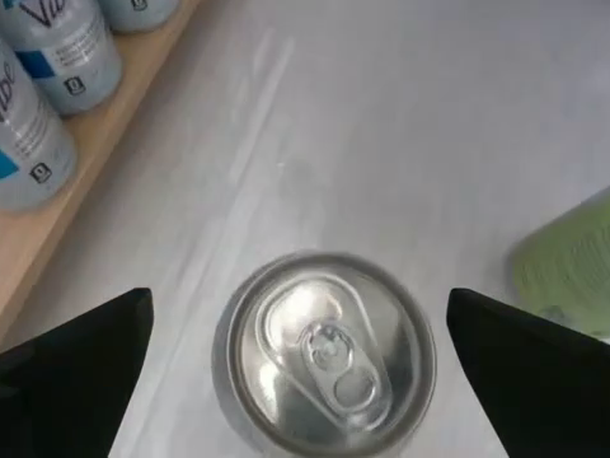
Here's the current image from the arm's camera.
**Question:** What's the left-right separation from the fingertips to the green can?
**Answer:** Should be 13.2 cm to the right.

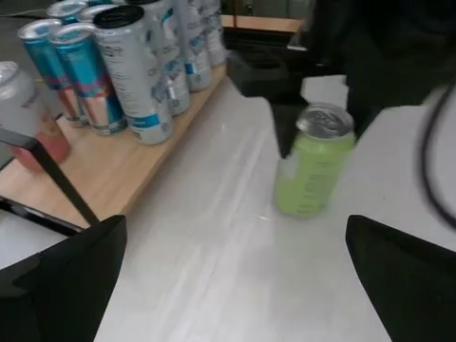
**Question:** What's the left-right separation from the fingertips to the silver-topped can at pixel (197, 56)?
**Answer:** Should be 2.3 cm to the left.

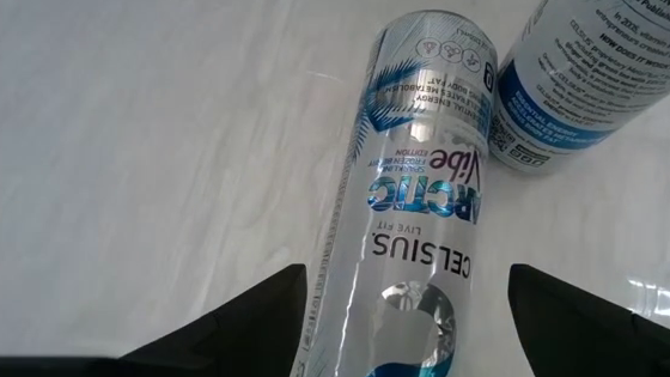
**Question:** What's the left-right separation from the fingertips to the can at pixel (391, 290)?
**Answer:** Should be 0.3 cm to the left.

